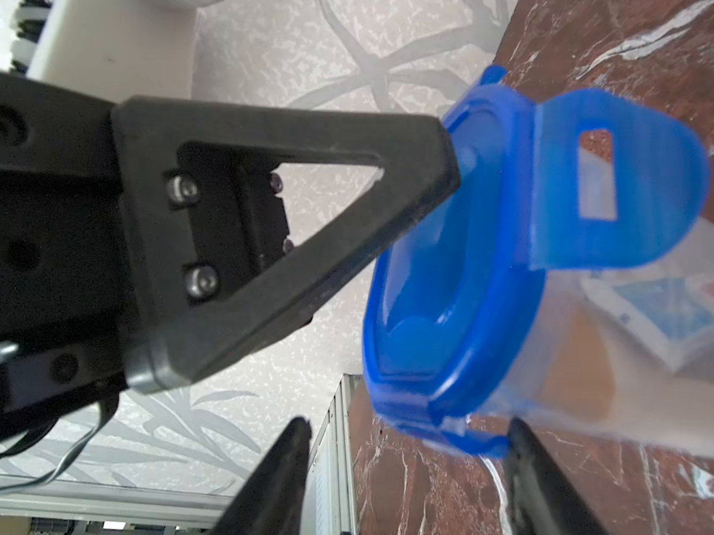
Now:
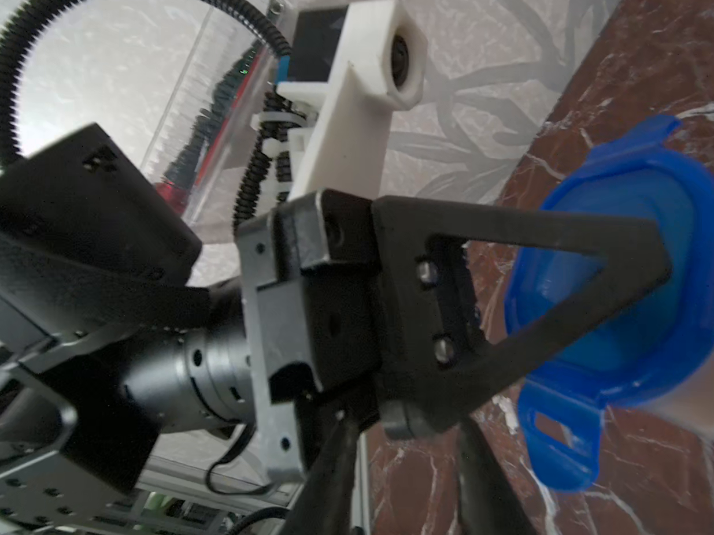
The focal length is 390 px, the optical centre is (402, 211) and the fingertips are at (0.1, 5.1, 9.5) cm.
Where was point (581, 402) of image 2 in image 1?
[415, 421]
